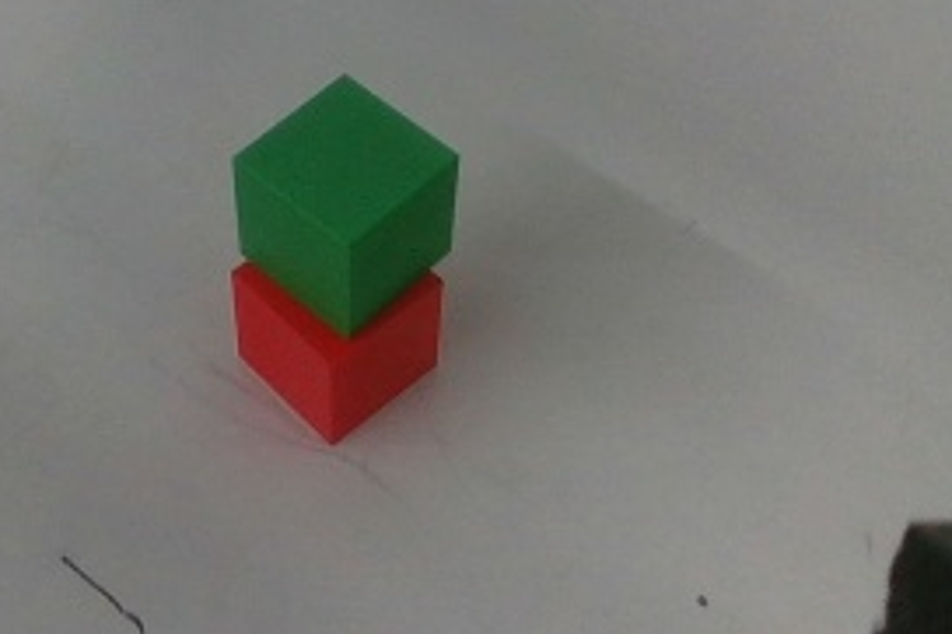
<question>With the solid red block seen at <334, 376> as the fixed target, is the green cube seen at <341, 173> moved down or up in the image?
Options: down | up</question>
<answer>down</answer>
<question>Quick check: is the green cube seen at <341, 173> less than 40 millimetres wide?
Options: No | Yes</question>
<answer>No</answer>
